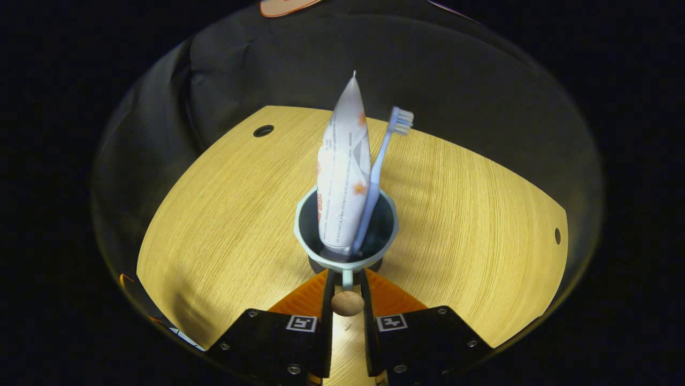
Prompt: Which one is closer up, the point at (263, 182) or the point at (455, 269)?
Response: the point at (455, 269)

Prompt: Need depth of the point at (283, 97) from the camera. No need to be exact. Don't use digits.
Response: forty-one centimetres

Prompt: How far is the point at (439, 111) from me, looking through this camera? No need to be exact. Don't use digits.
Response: thirty centimetres

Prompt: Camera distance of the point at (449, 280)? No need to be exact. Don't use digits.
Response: eighteen centimetres

